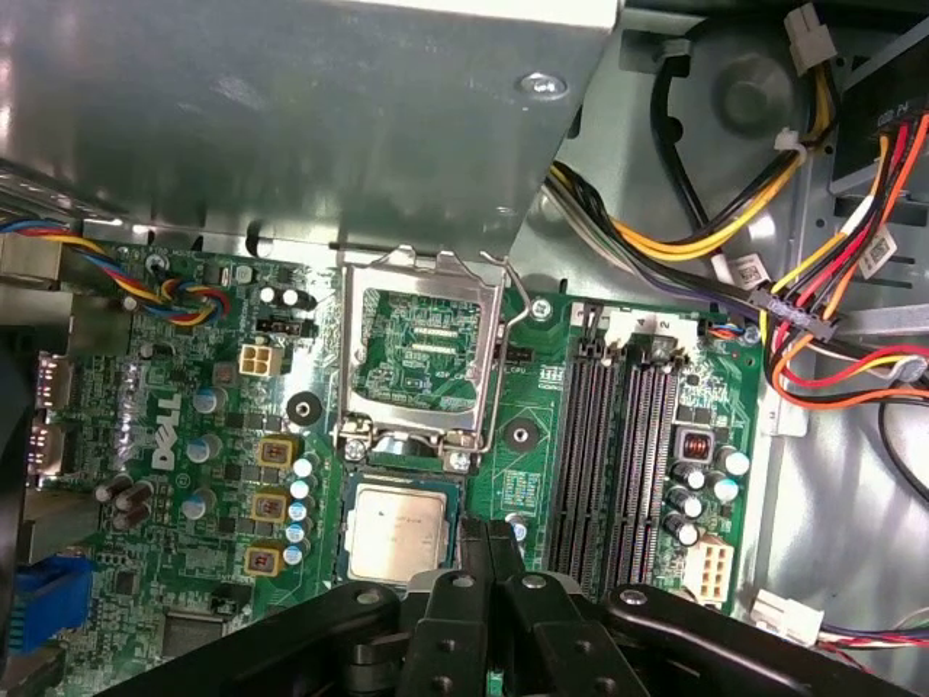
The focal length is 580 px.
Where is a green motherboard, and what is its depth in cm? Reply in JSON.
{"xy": [219, 423], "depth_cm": 20.0}
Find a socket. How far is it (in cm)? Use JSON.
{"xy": [401, 535], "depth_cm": 19.3}
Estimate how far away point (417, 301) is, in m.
0.200
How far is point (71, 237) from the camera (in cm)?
12.2
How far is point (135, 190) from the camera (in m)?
0.155
